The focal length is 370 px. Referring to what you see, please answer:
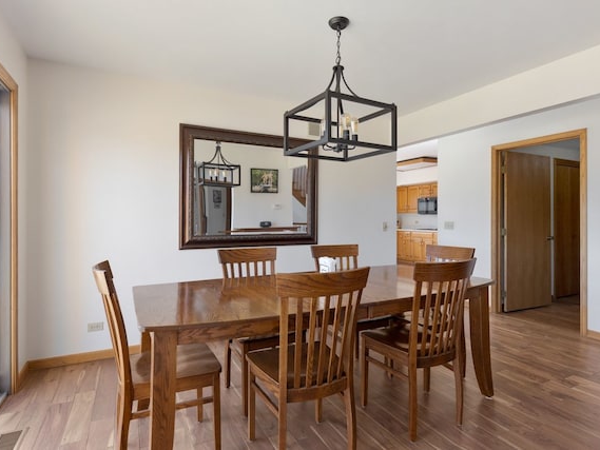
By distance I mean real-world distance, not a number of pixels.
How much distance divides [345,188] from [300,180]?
59 centimetres

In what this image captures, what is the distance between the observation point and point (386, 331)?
2359mm

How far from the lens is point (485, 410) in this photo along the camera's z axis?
223 centimetres

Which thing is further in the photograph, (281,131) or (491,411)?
(281,131)

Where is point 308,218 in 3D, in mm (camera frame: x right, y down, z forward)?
(93, -68, 4007)

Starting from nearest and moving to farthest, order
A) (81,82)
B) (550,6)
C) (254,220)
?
1. (550,6)
2. (81,82)
3. (254,220)

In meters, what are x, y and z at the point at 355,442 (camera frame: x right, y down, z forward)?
(0.26, 1.01, 1.73)

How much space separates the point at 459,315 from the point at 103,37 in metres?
2.89

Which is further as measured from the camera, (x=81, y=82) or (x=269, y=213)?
(x=269, y=213)

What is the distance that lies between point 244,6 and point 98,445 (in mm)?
2510

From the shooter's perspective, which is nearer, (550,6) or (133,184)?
(550,6)

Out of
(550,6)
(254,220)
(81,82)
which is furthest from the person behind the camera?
(254,220)

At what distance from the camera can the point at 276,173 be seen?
3870 millimetres

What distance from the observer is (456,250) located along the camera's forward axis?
9.25ft

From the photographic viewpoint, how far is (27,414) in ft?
7.38

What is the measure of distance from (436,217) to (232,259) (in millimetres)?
7079

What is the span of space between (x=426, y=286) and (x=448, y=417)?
77 centimetres

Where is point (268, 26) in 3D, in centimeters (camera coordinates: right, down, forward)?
(-20, -126, 238)

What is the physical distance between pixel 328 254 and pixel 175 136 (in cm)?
175

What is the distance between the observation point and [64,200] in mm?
3003

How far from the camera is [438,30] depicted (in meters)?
2.38

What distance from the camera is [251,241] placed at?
3.71 meters

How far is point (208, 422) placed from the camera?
2.16 meters
